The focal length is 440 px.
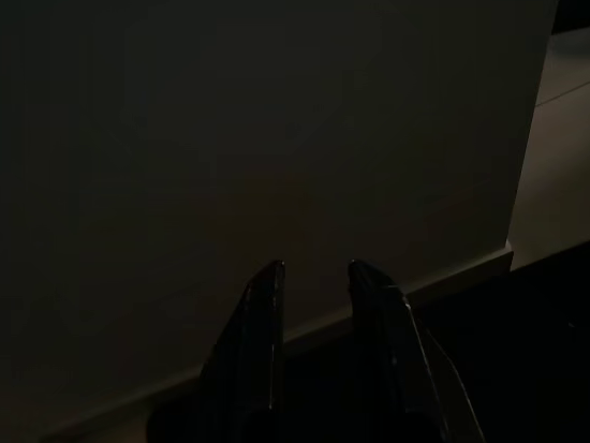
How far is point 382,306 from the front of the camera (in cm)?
8.7

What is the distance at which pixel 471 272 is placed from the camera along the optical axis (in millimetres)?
712

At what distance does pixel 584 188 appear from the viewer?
31.99 inches

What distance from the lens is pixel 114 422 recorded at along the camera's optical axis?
0.870m

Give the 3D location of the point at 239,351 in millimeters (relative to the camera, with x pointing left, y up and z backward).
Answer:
(10, -23, -77)

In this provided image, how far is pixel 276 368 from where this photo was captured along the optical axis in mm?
75

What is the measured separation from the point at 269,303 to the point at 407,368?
1.14 inches

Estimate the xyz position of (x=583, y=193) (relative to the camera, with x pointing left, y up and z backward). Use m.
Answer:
(-0.525, 0.051, -0.809)

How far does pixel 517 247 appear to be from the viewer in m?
0.792

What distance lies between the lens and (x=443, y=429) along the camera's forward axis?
0.065 meters

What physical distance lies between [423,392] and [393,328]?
1.4 centimetres

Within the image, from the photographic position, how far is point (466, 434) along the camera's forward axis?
65 millimetres

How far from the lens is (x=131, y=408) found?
83.1 centimetres

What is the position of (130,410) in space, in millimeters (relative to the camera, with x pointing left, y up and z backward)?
(314, -361, -839)
